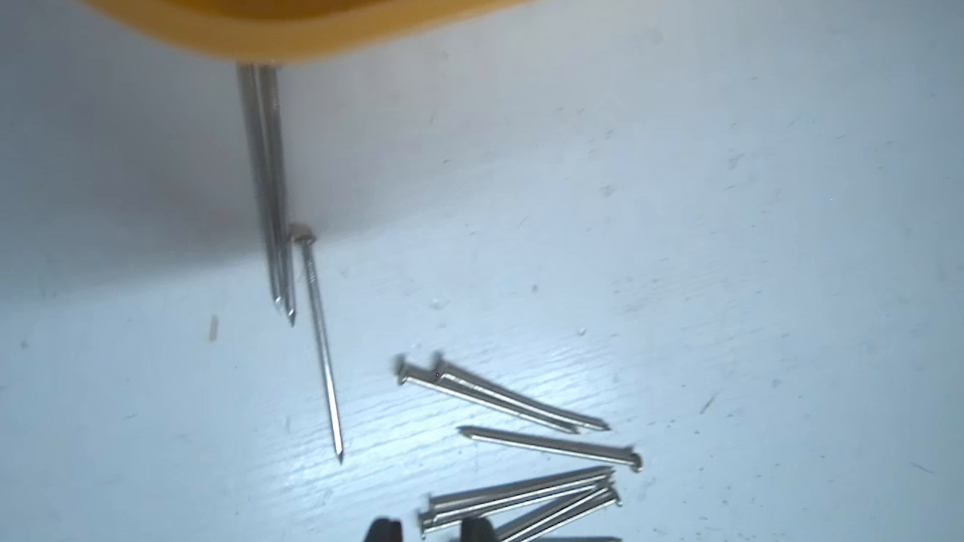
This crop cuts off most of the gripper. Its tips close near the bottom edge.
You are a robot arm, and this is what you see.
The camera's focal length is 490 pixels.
hand lateral shift for the nail at (604, 454): Right by 64 millimeters
